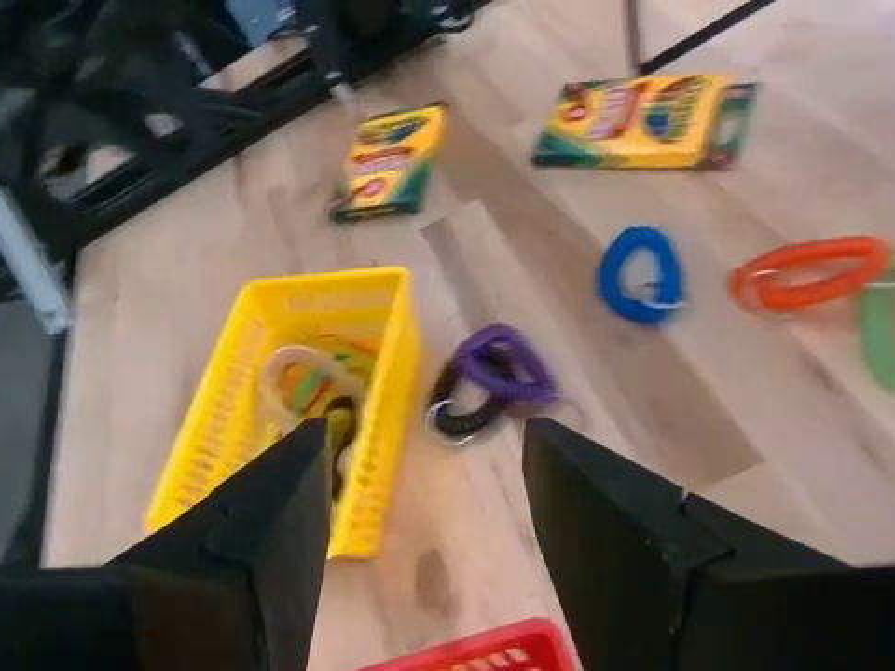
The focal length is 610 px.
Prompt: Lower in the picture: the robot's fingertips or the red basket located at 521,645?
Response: The red basket located at 521,645

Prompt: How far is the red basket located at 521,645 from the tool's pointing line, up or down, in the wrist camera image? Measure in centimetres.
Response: Down: 12.0 centimetres

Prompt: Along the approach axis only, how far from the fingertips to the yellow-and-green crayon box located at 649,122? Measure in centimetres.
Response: 28.8 centimetres

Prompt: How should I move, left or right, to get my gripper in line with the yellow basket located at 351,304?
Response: Left

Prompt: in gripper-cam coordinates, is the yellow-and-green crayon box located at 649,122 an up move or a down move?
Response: Up

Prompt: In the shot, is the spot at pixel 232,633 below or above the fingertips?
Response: Below

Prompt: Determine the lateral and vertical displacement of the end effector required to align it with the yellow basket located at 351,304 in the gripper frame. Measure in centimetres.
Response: Left: 2.7 centimetres, down: 4.9 centimetres

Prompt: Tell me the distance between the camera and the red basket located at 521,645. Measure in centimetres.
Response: 21.0 centimetres

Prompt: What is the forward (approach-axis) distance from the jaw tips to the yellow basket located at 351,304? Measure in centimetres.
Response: 23.5 centimetres

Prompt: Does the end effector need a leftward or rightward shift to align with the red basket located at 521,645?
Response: Right

